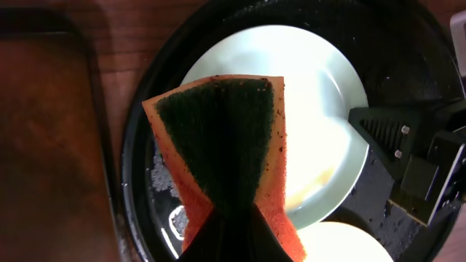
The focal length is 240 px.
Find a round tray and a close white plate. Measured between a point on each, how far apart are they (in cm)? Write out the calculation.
Round tray: at (389, 37), depth ≈ 23.5 cm
Close white plate: at (269, 50), depth ≈ 20.9 cm
Gap in the image plane ≈ 12.6 cm
Depth gap = 23.5 − 20.9 = 2.6 cm
Total distance = √(gap in the image plane² + depth gap²) = √(12.6² + 2.6²) = 12.9 cm
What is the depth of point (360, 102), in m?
0.225
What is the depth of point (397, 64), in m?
0.241
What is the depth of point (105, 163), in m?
0.196
